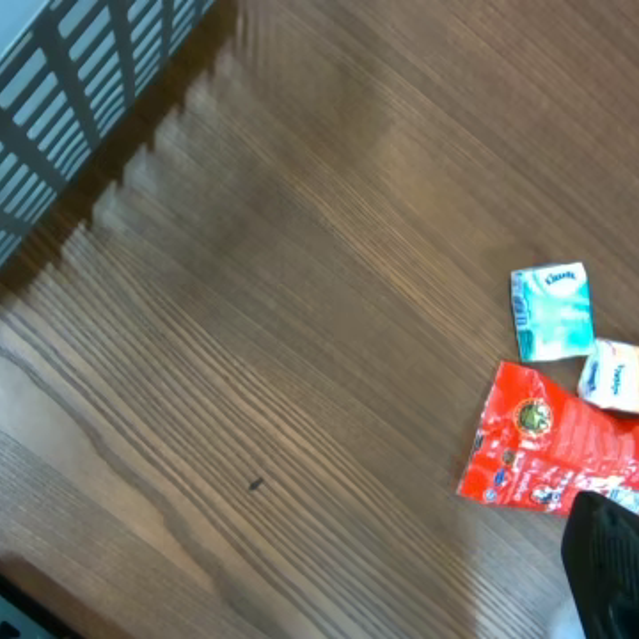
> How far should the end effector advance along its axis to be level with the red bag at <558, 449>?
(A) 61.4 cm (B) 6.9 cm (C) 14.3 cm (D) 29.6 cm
(D)
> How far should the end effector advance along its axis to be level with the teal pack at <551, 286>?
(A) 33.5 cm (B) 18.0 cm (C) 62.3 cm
(A)
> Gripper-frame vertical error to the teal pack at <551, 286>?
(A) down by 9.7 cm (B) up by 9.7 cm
(A)
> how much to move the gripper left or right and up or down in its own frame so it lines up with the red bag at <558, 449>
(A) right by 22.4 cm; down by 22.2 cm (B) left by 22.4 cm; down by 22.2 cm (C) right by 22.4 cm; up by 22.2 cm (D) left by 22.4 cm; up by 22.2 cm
(A)
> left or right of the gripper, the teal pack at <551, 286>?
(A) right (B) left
(A)
